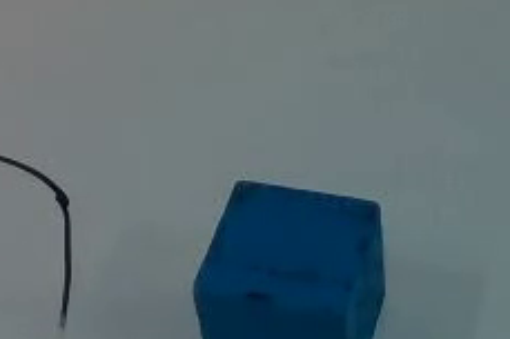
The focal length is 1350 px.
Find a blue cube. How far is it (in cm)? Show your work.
Location: (290, 284)
Endpoints: (196, 274), (380, 305)
Size in pixels = √((380 - 196)² + (305 - 274)²) = 187 px
Real size ≈ 6.4 cm
Depth = focal length · real size / size in pixels = 1350 · 6.4 / 187 = 46.2 cm
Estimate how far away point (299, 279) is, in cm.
42.6
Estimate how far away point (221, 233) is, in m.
0.440
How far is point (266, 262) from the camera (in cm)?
43.1
